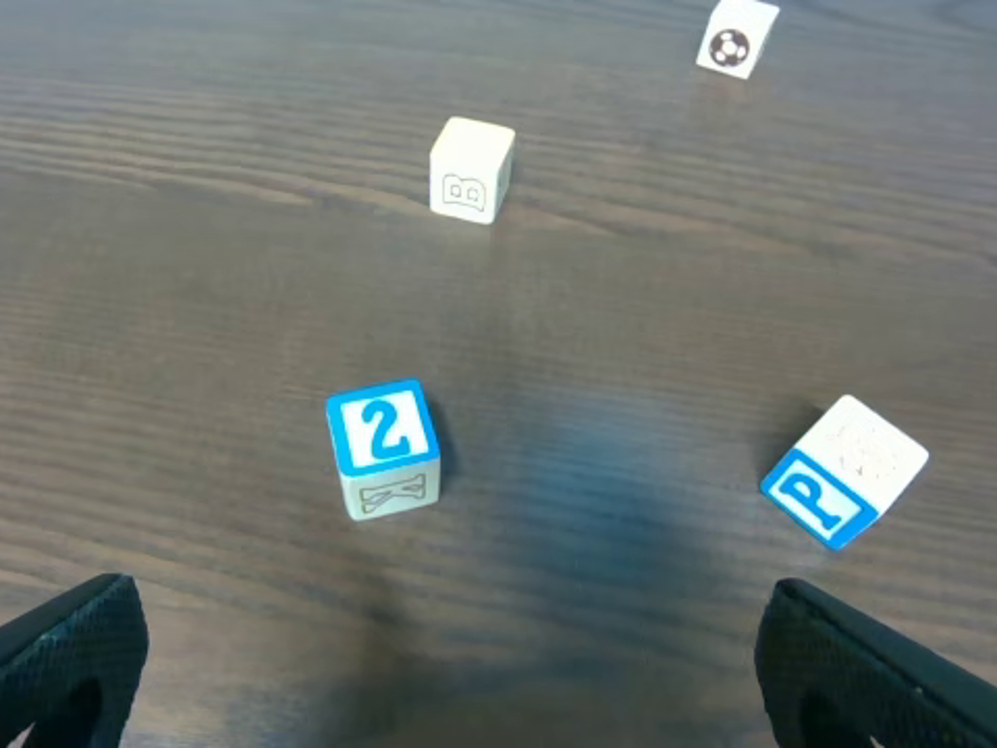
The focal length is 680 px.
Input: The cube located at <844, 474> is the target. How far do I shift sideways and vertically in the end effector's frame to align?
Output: 4.7 inches right and 1.6 inches down
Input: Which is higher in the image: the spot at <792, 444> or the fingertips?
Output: The spot at <792, 444>
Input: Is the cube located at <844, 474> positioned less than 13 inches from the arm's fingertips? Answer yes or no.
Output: Yes
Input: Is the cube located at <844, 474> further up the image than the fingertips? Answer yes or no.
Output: Yes
